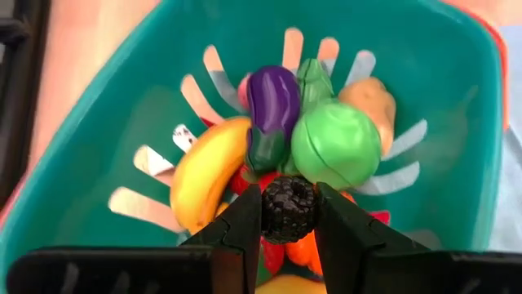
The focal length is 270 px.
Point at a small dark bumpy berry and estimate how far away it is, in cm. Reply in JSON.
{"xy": [287, 207], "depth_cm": 9.2}
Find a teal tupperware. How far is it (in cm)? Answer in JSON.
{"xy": [424, 73], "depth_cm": 15.5}
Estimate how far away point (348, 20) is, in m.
0.163
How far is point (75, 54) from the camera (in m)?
0.255
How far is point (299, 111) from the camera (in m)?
0.177
